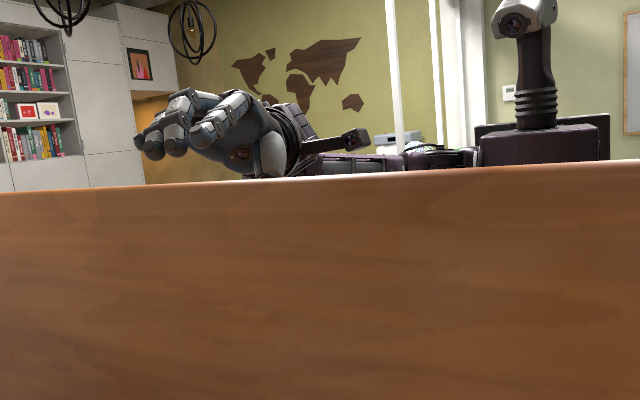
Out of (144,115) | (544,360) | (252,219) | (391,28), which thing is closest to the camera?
(544,360)

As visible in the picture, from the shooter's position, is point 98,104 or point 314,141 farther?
point 98,104

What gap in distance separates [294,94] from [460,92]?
1638mm

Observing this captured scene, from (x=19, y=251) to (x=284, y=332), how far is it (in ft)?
0.47

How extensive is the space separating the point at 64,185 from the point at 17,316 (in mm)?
4030

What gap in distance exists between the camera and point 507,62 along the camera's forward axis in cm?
346.8

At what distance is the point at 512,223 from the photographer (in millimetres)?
109

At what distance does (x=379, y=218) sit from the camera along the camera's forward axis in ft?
0.41

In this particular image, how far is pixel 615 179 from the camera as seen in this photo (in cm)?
10.4

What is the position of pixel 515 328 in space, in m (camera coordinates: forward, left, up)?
(0.097, -0.043, -0.028)

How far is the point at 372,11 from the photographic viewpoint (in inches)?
152.24

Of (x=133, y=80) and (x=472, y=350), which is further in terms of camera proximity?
(x=133, y=80)

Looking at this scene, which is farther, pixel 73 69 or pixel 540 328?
pixel 73 69

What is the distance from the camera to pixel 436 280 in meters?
0.11

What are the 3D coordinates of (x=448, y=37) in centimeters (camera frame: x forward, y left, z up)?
(346.0, -100.2, 126.8)

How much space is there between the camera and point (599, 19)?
124.18 inches

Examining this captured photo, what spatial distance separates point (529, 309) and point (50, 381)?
150 millimetres

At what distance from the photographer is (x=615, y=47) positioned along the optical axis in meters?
3.14

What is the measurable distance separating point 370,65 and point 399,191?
159.15 inches

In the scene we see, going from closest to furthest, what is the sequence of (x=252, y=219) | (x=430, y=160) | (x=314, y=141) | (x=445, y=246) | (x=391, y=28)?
(x=445, y=246)
(x=252, y=219)
(x=314, y=141)
(x=430, y=160)
(x=391, y=28)

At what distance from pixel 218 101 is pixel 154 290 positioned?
0.17 meters

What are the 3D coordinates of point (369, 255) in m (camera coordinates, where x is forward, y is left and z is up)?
(0.121, -0.014, -0.015)

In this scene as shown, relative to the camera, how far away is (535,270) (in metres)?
0.10
